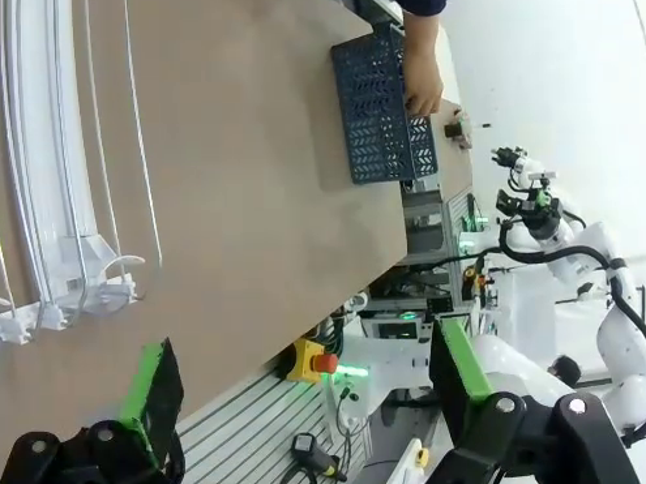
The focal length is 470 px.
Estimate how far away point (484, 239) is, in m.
2.958
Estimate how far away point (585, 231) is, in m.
0.951
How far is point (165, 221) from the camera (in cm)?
46.3
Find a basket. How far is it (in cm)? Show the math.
Location: (390, 146)
Edge pixels: (372, 35), (396, 180)
Apparent size = √((396 − 372)² + (180 − 35)²) = 147 px
Real size ≈ 27.7 cm
Depth = focal length × real size / apparent size = 470 × 27.7 / 147 = 88.6 cm
